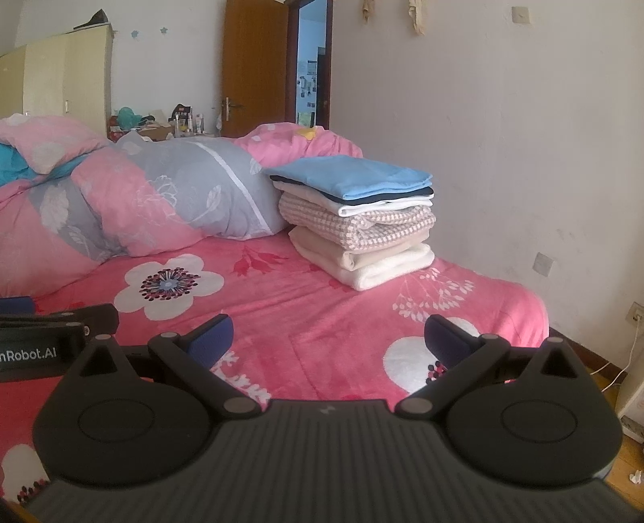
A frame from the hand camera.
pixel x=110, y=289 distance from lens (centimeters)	53.7
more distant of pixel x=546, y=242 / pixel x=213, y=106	pixel x=213, y=106
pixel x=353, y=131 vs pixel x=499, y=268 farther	pixel x=353, y=131
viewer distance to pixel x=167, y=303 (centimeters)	51.2
